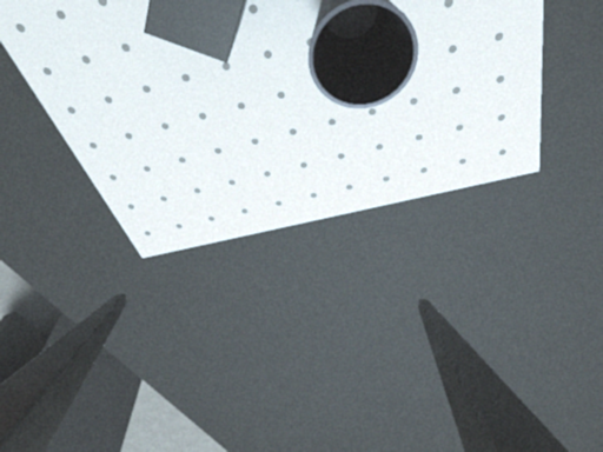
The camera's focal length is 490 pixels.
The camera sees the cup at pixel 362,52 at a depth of 0.388 m.
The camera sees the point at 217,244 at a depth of 0.560 m.
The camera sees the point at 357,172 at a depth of 0.498 m.
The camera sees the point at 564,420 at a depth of 0.793 m.
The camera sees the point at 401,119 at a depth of 0.461 m.
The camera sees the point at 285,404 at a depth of 0.766 m.
